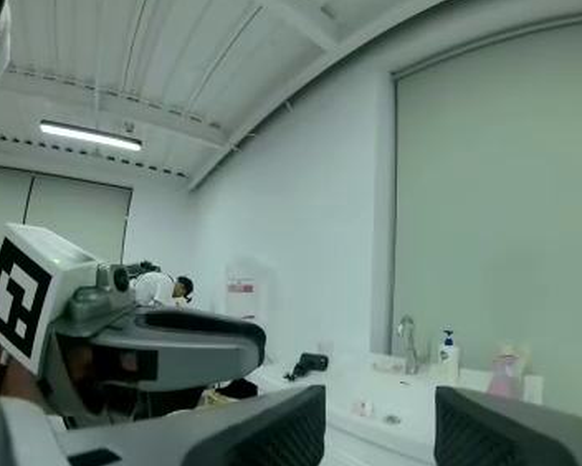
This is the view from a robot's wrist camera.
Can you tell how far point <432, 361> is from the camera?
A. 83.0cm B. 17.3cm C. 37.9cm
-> A
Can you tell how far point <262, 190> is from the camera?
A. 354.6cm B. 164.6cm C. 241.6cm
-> C
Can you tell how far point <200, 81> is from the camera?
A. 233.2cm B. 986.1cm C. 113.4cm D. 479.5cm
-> A
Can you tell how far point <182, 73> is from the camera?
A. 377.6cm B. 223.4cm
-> B
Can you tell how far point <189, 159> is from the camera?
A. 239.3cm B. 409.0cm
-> B
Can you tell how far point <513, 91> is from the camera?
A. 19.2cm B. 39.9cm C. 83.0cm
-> C
